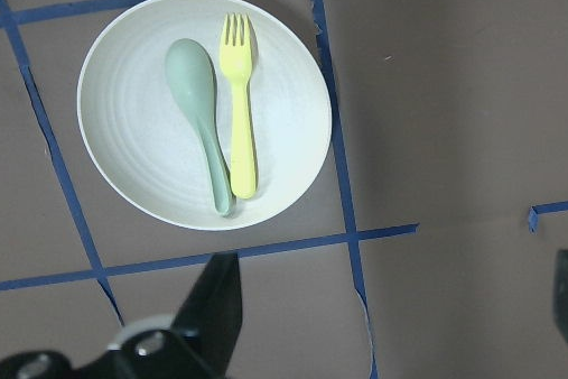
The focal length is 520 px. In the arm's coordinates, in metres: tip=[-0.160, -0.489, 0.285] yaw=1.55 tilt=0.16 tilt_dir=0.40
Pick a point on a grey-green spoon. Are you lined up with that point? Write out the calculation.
Grey-green spoon: pixel (188, 66)
Going straight down, the gripper lands at: (357, 62)
Gap right in the image ≈ -0.132 m
Gap up in the image ≈ 0.004 m
Image right, in the arm's axes = (cos(yaw), sin(yaw)) = (cos(1.55), sin(1.55)) = (0.021, 1.000)
Image up, in the arm's axes = (-sin(yaw), cos(yaw)) = (-1.000, 0.021)
Move = gap right × image right + gap up × image up = -0.132 × (0.021, 1.000) + 0.004 × (-1.000, 0.021) = (-0.007, -0.132) m
New position = tip + move = (-0.160, -0.489) + (-0.007, -0.132) = (-0.167, -0.621) m
Length of the move = √((-0.007)² + (-0.132)²) = 0.132 m
Lined up (within 0.02 m)? 0.132 ≥ 0.02, so no
